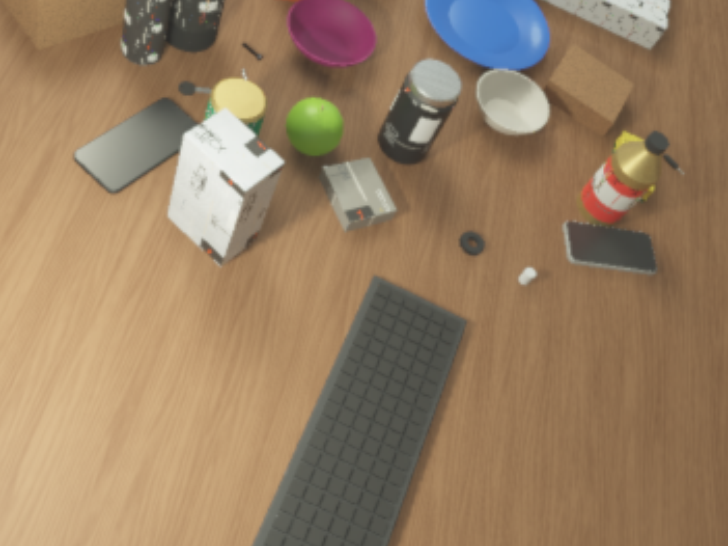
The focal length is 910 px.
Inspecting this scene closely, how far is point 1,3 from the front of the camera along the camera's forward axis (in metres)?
1.18

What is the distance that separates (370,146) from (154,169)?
0.950 ft

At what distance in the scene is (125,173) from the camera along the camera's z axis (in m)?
1.11

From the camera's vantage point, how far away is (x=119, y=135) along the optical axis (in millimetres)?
1129

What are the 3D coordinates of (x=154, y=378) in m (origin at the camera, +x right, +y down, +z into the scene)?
(-0.223, 0.112, 1.006)

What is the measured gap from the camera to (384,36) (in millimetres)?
1351

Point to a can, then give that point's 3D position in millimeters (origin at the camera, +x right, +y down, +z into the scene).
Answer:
[146,13], at (-262, -314, 1113)

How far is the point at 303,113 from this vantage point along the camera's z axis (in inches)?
45.47

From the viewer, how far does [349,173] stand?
117.8 cm

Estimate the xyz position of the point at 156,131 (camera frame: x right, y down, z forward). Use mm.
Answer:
(-256, -175, 1146)

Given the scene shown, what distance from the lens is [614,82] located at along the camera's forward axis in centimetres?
139.5

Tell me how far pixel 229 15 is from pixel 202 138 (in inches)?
15.09

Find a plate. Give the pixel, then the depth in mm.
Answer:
[488, 19], 1429 mm

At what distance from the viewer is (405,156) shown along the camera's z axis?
122.0 cm

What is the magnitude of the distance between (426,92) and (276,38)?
281 millimetres

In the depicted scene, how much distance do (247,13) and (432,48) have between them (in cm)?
27.9
